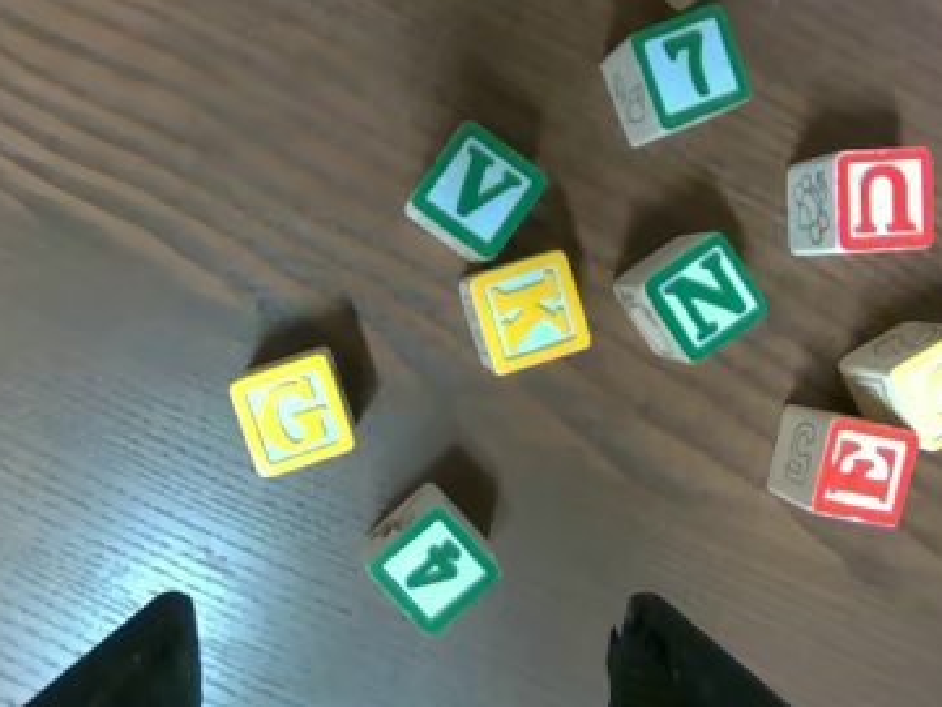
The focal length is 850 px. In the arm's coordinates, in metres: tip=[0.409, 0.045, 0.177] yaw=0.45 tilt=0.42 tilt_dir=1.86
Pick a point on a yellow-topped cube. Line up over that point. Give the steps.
Yellow-topped cube: pixel (285, 395)
Spot straight below the gripper: (359, 435)
Gap right in the picture ≈ -0.022 m
Gap up in the picture ≈ 0.012 m
Picture right, in the arm's axes = (cos(yaw), sin(yaw)) = (cos(0.45), sin(0.45)) = (0.900, 0.435)
Picture up, in the arm's axes = (-sin(yaw), cos(yaw)) = (-0.435, 0.900)
Move = gap right · picture right + gap up · picture up = -0.022 · (0.900, 0.435) + 0.012 · (-0.435, 0.900) = (-0.025, 0.001) m
Target = tip + move = (0.409, 0.045) + (-0.025, 0.001) = (0.384, 0.046) m
Length of the move = √((-0.025)² + 0.001²) = 0.025 m
Lined up before moving (within 0.02 m)? 0.025 ≥ 0.02, so no
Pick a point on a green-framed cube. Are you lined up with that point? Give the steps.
Green-framed cube: pixel (478, 194)
Spot straight below the gripper: (359, 435)
Gap right in the picture ≈ 0.034 m
Gap up in the picture ≈ 0.070 m
Picture right, in the arm's axes = (cos(yaw), sin(yaw)) = (cos(0.45), sin(0.45)) = (0.900, 0.435)
Picture up, in the arm's axes = (-sin(yaw), cos(yaw)) = (-0.435, 0.900)
Move = gap right · picture right + gap up · picture up = 0.034 · (0.900, 0.435) + 0.070 · (-0.435, 0.900) = (0.000, 0.078) m
Target = tip + move = (0.409, 0.045) + (0.000, 0.078) = (0.409, 0.123) m
Length of the move = √(0.000² + 0.078²) = 0.078 m
Lined up (within 0.02 m)? 0.078 ≥ 0.02, so no
